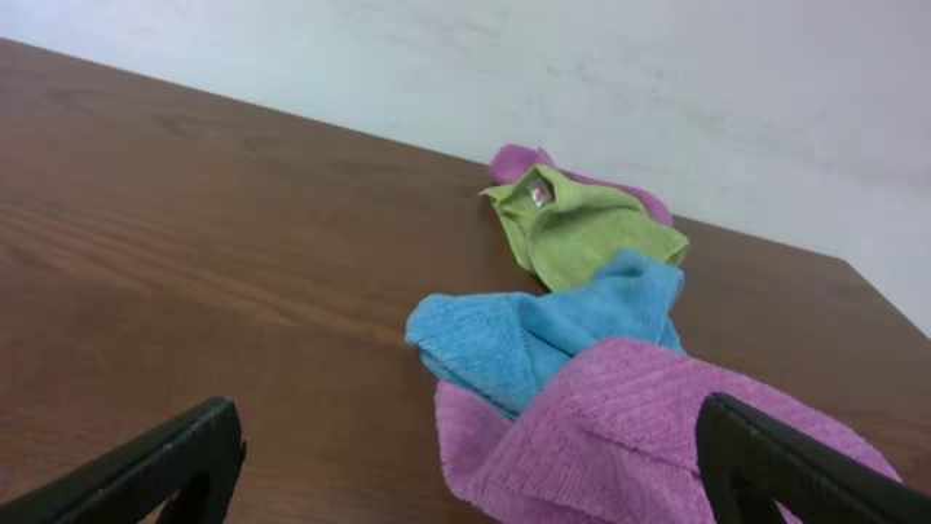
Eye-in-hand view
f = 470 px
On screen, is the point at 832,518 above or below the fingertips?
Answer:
below
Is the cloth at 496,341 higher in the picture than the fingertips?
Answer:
yep
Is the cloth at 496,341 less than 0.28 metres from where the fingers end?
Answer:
yep
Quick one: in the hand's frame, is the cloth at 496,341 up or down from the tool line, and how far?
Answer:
down by 0.092 metres
